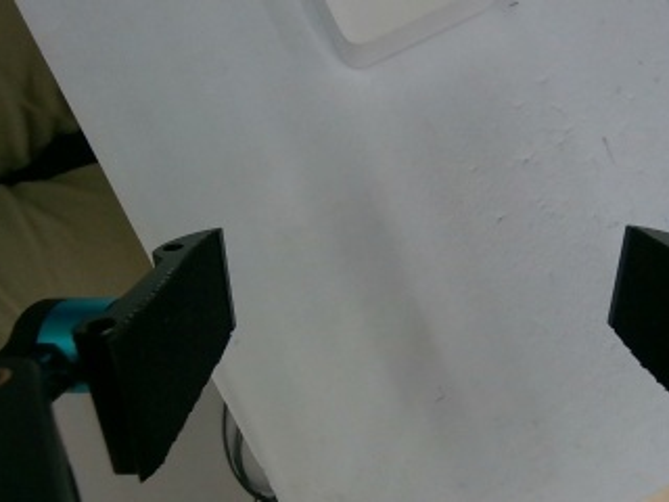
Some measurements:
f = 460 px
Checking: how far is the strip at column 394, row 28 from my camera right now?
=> 200 millimetres
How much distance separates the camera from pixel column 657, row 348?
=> 85 millimetres
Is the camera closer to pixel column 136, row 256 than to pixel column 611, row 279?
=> no
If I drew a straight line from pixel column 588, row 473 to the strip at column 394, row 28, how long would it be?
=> 245 millimetres
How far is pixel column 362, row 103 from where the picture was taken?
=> 229 millimetres
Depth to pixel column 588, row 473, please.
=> 229 millimetres
